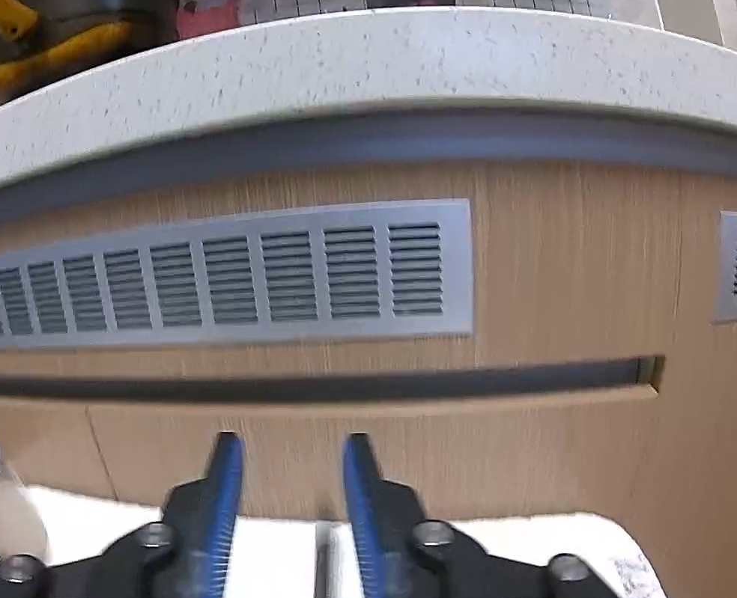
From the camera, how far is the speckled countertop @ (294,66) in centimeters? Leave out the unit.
21.7

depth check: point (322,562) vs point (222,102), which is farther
point (322,562)

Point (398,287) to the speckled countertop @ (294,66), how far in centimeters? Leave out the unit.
13.8

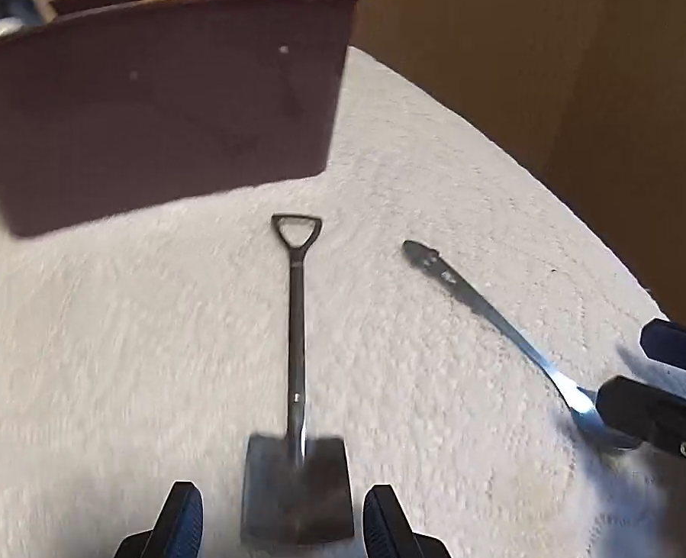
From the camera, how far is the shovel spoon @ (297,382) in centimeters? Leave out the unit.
16.3

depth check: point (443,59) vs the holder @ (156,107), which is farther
point (443,59)

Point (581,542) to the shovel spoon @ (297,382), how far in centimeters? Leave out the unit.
12.2

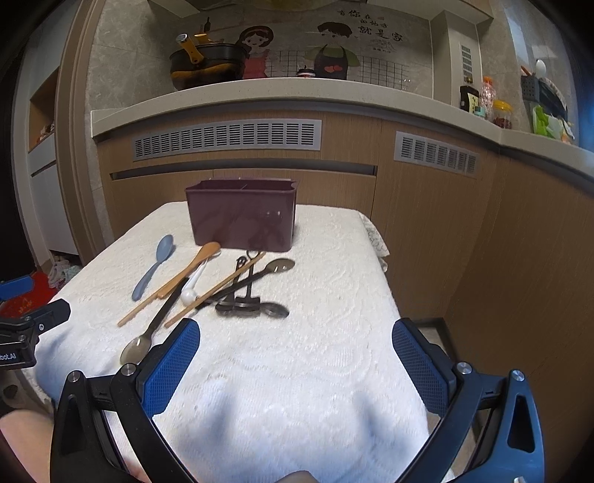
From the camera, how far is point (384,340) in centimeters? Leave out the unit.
22.4

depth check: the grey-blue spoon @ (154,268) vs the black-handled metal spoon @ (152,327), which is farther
grey-blue spoon

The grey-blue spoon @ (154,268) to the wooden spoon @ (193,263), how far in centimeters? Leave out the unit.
7.2

